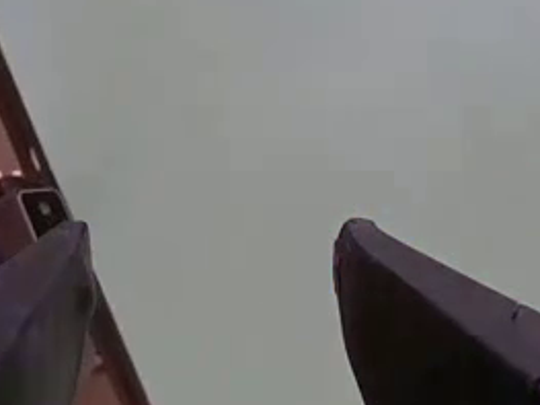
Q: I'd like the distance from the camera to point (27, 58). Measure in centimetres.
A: approximately 42.7 cm
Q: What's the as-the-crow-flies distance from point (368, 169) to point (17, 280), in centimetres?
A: approximately 31.7 cm
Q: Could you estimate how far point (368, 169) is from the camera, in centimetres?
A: approximately 38.3 cm
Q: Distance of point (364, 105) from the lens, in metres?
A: approximately 0.383 m
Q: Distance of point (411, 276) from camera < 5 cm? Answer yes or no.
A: no
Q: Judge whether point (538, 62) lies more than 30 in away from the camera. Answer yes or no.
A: no
